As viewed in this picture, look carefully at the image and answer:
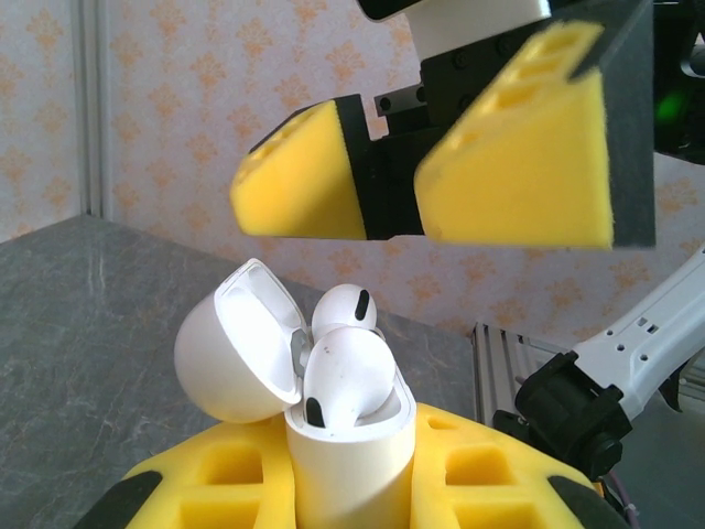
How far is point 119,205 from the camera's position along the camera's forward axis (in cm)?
80.7

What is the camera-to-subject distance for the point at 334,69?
0.634 meters

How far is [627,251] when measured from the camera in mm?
639

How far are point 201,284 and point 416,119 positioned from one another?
533mm

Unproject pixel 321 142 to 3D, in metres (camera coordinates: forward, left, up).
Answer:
(0.163, 0.010, 0.046)

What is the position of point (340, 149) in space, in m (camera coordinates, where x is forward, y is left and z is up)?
(0.171, 0.002, 0.046)

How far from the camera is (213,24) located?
0.646m

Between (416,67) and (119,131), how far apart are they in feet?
1.692

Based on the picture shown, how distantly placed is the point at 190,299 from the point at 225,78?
347 millimetres

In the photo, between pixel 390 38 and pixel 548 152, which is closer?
pixel 548 152

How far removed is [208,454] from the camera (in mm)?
66

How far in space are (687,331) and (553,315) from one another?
0.351 m

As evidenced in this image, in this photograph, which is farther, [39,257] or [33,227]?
[33,227]

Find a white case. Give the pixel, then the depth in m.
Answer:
[353,468], 0.060 m

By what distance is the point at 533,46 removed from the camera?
0.342ft

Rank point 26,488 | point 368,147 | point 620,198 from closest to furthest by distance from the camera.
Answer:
point 620,198, point 368,147, point 26,488

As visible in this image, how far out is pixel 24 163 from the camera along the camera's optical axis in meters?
0.657

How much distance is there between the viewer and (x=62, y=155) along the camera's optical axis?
2.354 ft
